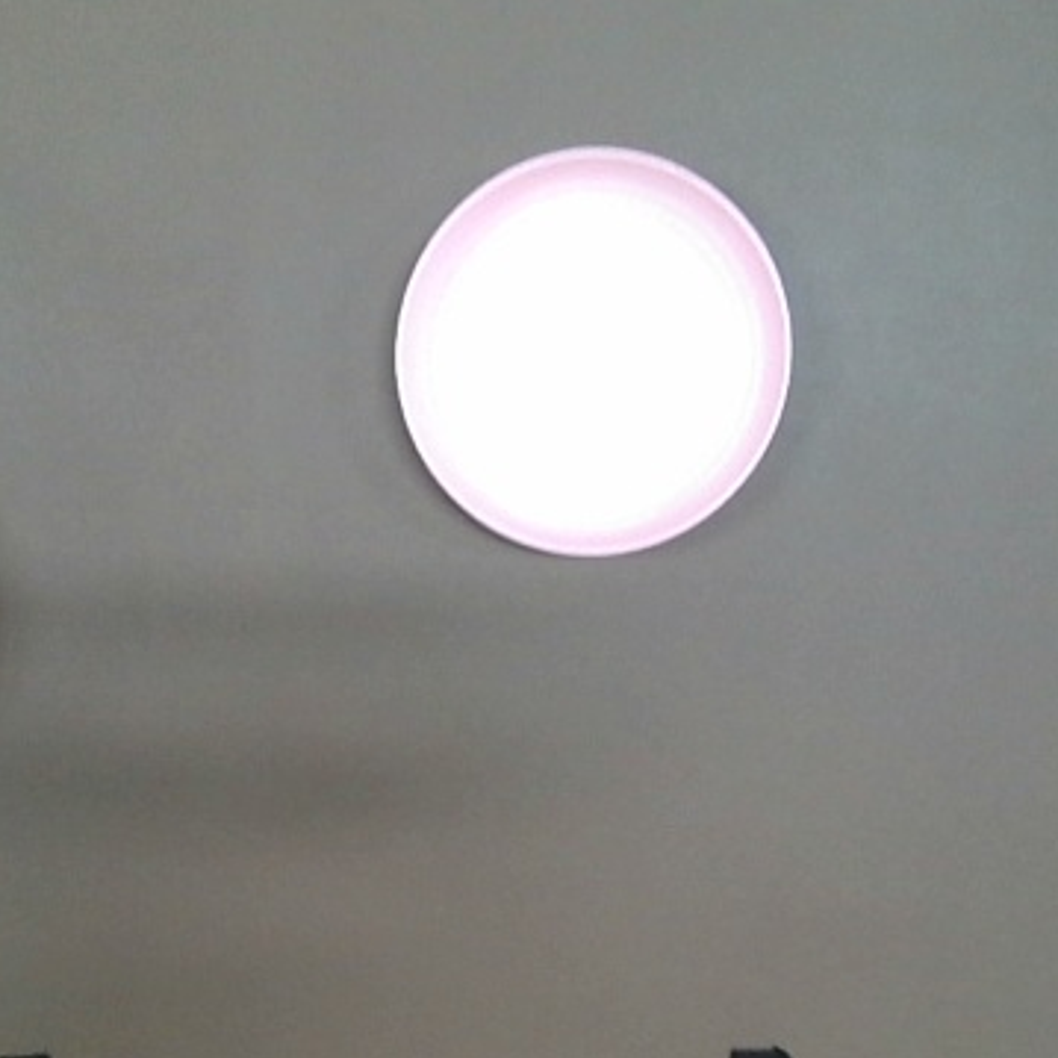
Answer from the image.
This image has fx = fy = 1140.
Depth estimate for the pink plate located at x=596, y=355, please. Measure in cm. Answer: 58.0 centimetres.
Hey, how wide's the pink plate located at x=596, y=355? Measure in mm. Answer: About 196 millimetres, judging by the image.
